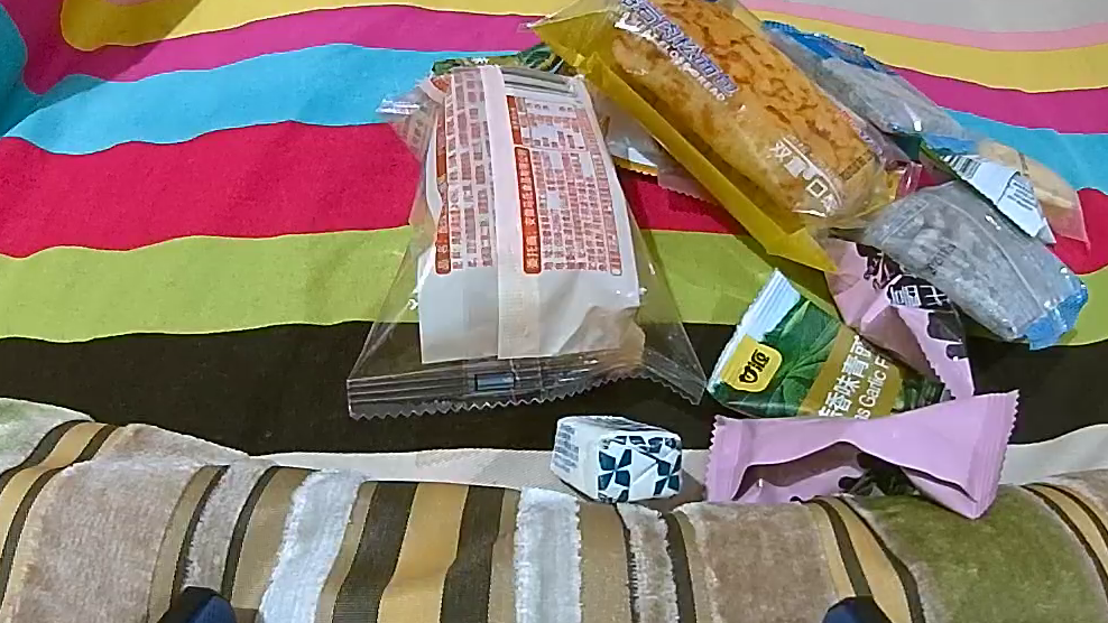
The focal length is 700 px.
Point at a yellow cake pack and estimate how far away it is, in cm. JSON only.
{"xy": [731, 107], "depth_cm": 19.2}
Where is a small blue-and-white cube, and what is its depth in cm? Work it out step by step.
Position in the image: (616, 458)
Edge pixels: (552, 459), (682, 459)
Size in pixels = 682 - 552 = 130 px
Real size ~ 2.8 cm
Depth = focal length * real size / size in pixels = 700 * 2.8 / 130 = 15.1 cm
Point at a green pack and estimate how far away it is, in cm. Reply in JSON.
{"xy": [810, 377], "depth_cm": 17.9}
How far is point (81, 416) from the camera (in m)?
0.14
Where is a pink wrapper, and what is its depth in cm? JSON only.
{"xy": [859, 462], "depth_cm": 13.8}
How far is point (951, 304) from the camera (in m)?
0.17
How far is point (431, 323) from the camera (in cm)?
15.0
